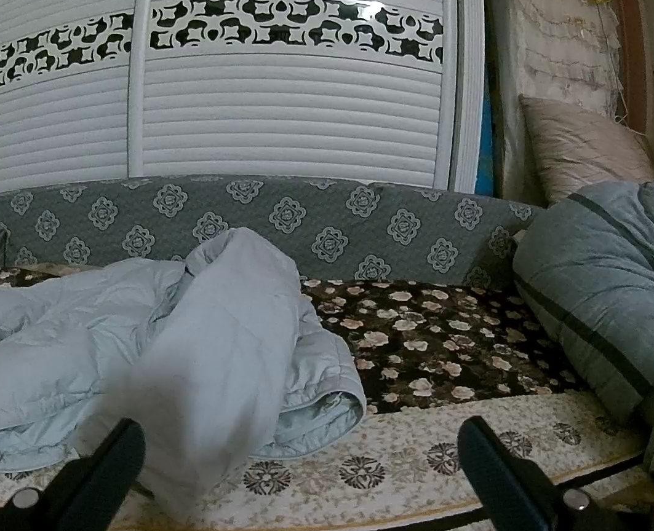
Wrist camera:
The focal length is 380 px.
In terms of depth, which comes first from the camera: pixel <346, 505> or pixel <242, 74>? Pixel <346, 505>, it seems.
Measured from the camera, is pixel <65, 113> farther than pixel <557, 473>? yep
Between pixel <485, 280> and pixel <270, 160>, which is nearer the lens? The nearer one is pixel <485, 280>.
